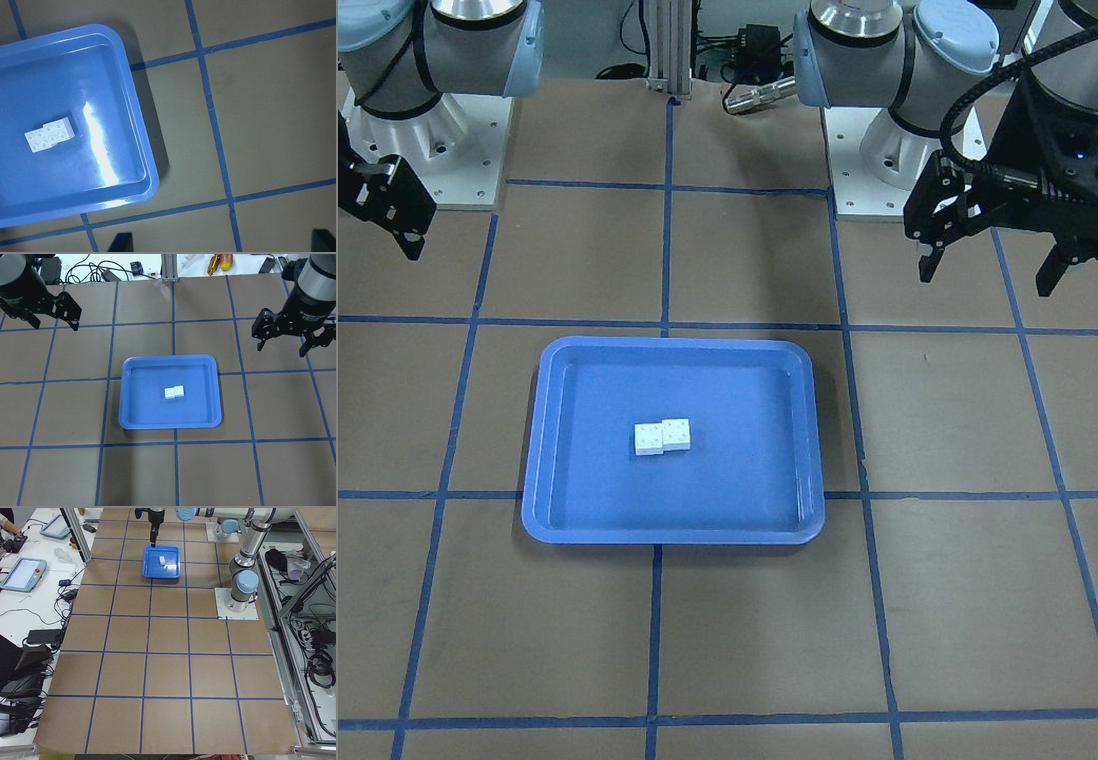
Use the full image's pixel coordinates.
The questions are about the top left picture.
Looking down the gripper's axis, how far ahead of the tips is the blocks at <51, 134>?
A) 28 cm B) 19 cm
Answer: A
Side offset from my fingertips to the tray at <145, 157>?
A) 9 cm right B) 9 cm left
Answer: B
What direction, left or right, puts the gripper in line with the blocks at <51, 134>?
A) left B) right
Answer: A
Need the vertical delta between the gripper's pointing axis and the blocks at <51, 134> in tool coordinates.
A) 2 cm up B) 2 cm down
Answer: A
